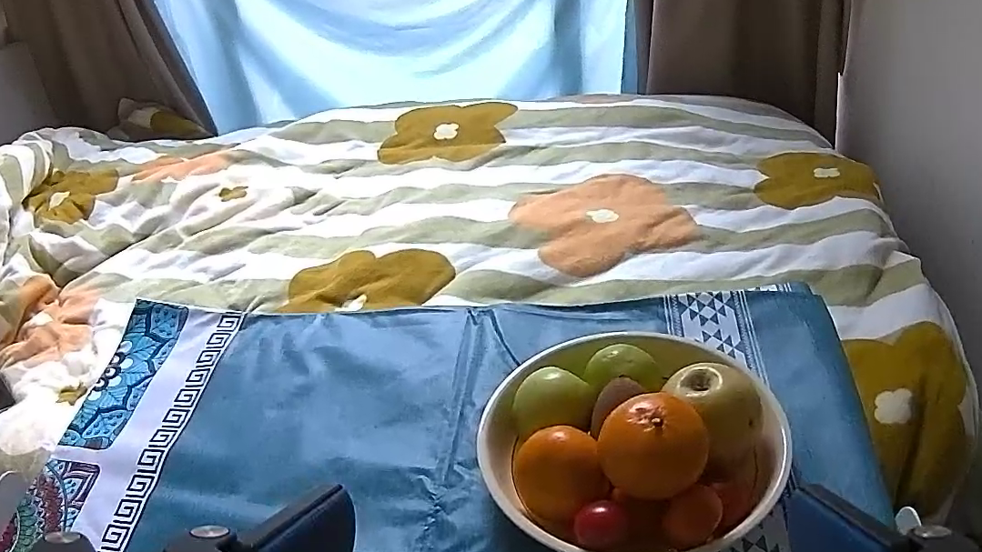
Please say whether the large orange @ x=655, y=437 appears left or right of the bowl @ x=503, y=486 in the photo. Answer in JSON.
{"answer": "right"}

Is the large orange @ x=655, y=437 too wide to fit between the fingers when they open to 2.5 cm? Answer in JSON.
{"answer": true}

